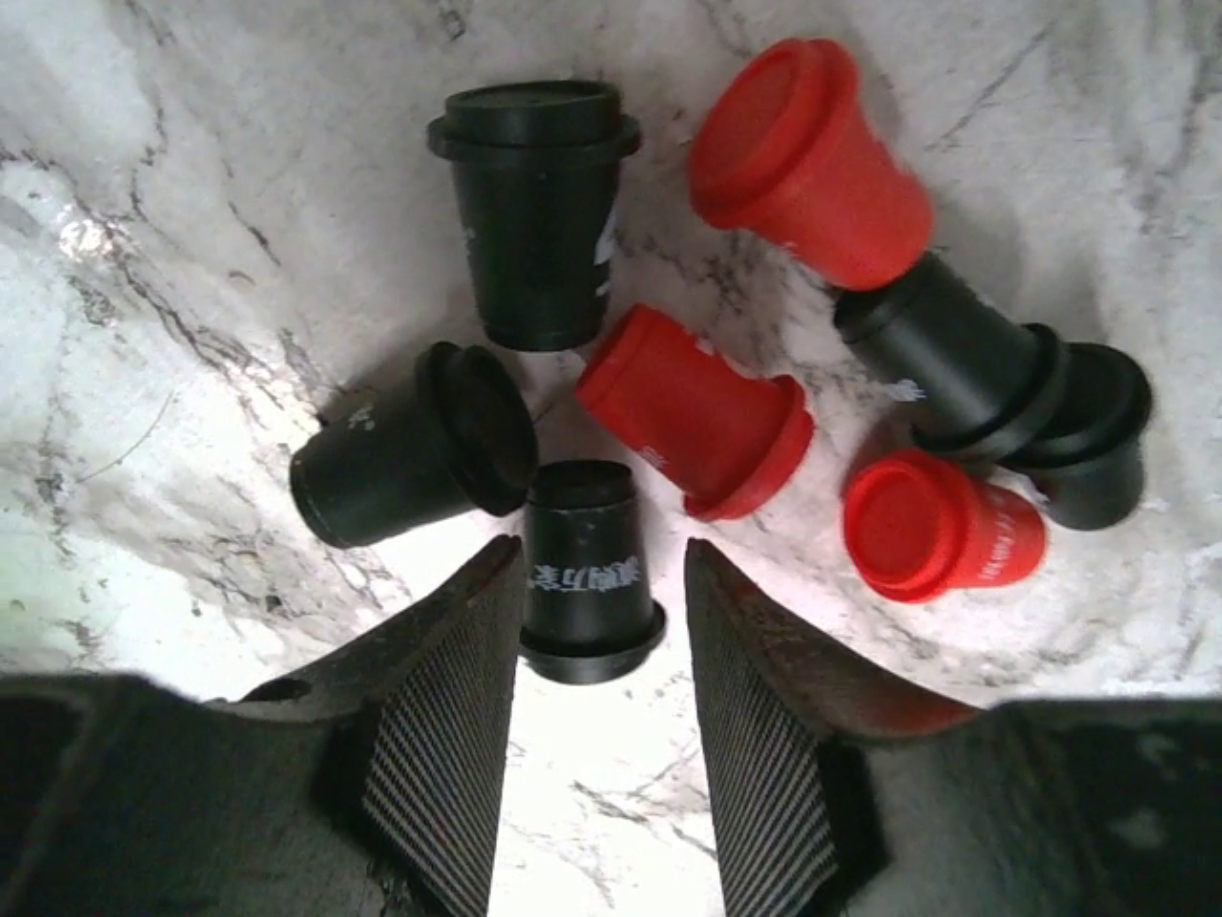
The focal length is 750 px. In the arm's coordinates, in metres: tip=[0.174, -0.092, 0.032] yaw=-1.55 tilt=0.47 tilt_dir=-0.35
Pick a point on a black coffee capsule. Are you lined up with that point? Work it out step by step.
Black coffee capsule: at (440, 447)
Spot straight below the gripper: (575, 539)
Error right in the picture ≈ -0.024 m
Error up in the picture ≈ 0.026 m
Picture right, in the arm's axes = (cos(yaw), sin(yaw)) = (cos(-1.55), sin(-1.55)) = (0.021, -1.000)
Picture up, in the arm's axes = (-sin(yaw), cos(yaw)) = (1.000, 0.021)
Move = error right × picture right + error up × picture up = -0.024 × (0.021, -1.000) + 0.026 × (1.000, 0.021) = (0.025, 0.025) m
Target = tip + move = (0.174, -0.092) + (0.025, 0.025) = (0.199, -0.067) m
Length of the move = √(0.025² + 0.025²) = 0.035 m
Lined up (within 0.02 m)? 0.035 ≥ 0.02, so no
